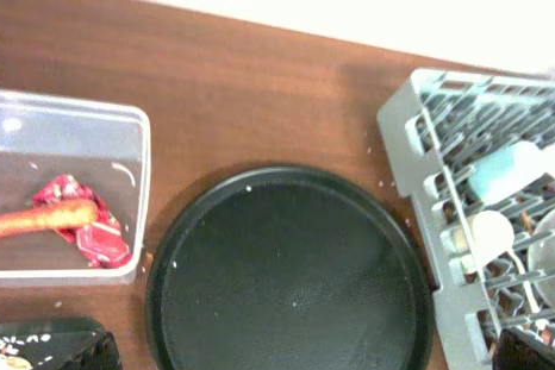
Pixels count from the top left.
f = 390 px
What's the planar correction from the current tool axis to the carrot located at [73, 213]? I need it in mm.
The alignment correction needed for the carrot located at [73, 213] in the gripper's own frame is 258 mm left and 110 mm down.
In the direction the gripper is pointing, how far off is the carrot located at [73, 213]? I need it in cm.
The carrot located at [73, 213] lies ahead of the gripper tips, along the gripper axis, by 30.4 cm.
